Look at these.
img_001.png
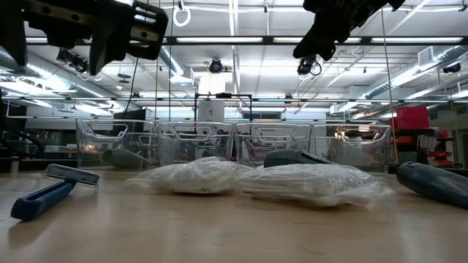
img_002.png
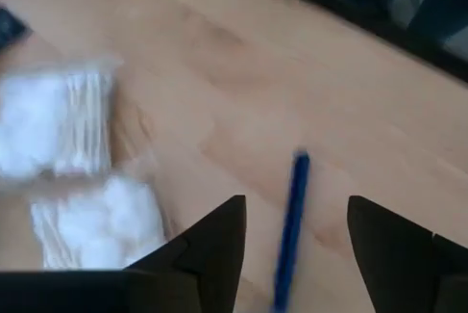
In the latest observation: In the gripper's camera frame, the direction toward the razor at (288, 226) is down.
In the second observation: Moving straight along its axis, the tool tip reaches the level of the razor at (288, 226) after 0.07 m.
